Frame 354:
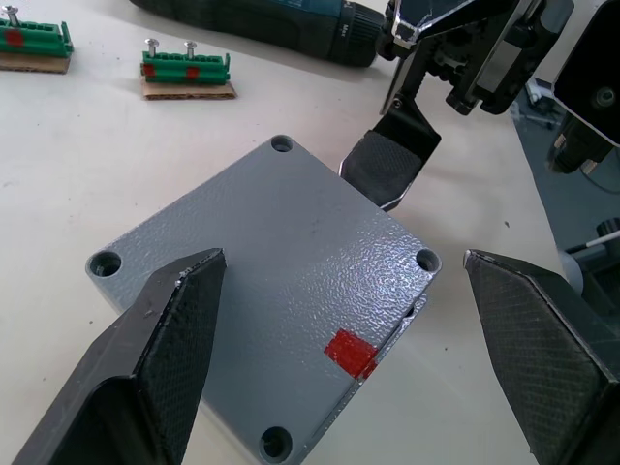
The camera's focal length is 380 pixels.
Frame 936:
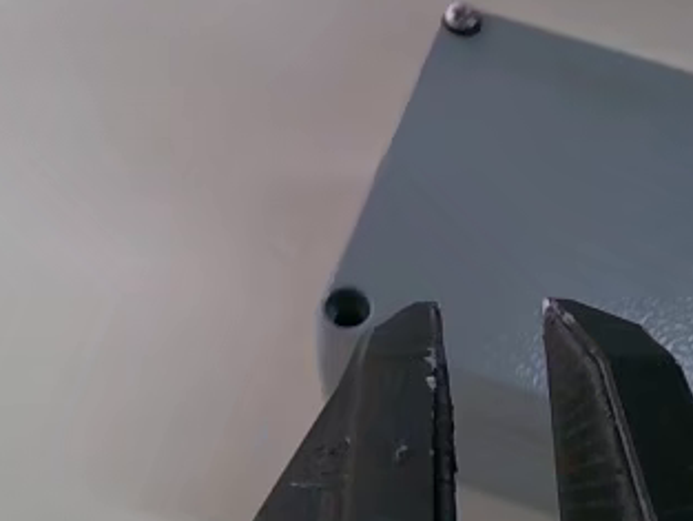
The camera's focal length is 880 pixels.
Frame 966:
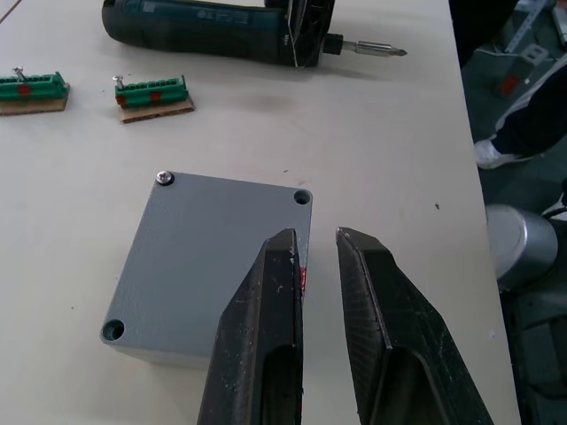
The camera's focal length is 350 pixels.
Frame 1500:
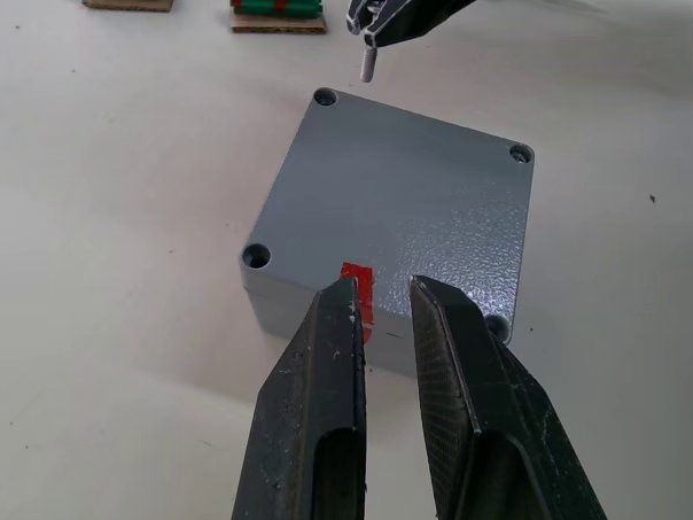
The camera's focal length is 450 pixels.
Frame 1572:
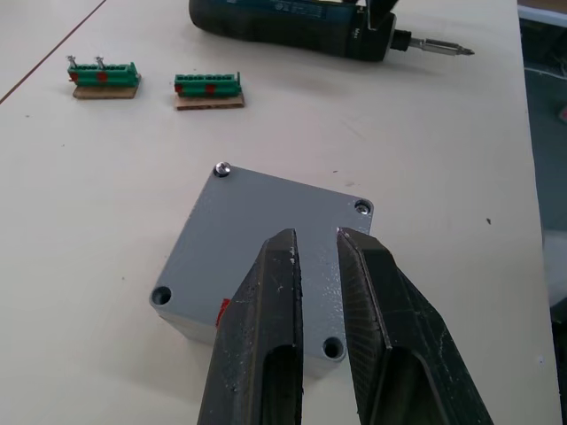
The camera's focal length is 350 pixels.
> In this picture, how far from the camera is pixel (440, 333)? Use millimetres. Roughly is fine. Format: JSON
{"result_mm": 63}
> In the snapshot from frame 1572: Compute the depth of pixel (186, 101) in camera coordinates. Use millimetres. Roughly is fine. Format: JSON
{"result_mm": 258}
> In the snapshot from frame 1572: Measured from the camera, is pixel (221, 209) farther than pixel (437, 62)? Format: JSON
{"result": false}
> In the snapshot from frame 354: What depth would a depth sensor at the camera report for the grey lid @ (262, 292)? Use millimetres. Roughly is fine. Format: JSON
{"result_mm": 104}
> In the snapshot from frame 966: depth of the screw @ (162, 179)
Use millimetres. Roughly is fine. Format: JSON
{"result_mm": 150}
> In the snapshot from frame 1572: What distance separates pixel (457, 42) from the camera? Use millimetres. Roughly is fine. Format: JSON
{"result_mm": 316}
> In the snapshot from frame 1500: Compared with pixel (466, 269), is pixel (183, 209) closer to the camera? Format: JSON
{"result": false}
